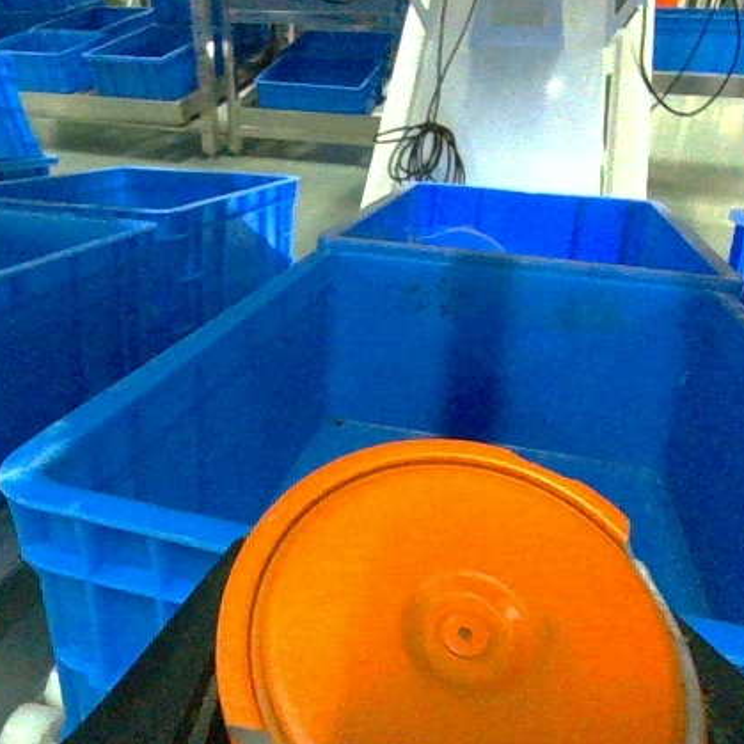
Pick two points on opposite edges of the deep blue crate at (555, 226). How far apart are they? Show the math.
Real size ≈ 36.5 cm
Edges: (380, 201), (712, 250)
Apparent size = sqrt((712 - 380)^2 + (250 - 201)^2) = 336 px
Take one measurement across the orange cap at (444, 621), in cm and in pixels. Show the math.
Real size ≈ 4.1 cm
Edges: (221, 621), (666, 621)
Apparent size = 666 - 221 = 445 px
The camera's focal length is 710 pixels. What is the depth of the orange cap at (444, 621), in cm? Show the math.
Depth = focal length * real size / apparent size = 710 * 4.1 / 445 = 6.5 cm
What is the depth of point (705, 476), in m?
0.48
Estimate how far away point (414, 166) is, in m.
1.27
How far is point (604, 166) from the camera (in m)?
1.24
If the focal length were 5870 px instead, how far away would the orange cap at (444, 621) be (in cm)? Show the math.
Depth = focal length * real size / apparent size = 5870 * 4.1 / 445 = 54.1 cm
